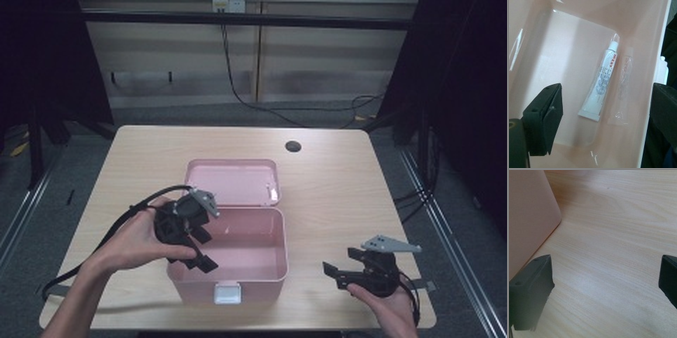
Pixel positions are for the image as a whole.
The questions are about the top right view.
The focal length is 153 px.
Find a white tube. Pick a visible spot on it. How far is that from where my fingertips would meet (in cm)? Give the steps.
Where the fingertips would meet: pixel (605, 94), depth ≈ 11.4 cm
White tube: pixel (601, 82), depth ≈ 23.8 cm
Ahead = object depth - fingertip depth = 23.8 - 11.4 = 12.4 cm
Right of the fingertips ≈ 0.5 cm
Down from the fingertips ≈ -1.0 cm
Distance = sqrt(ahead^2 + right^2 + down^2) = sqrt(12.4^2 + 0.5^2 + (-1.0)^2) = 12.5 cm
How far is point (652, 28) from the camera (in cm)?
16.5
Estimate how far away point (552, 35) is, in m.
0.246
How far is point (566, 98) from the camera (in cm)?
24.0
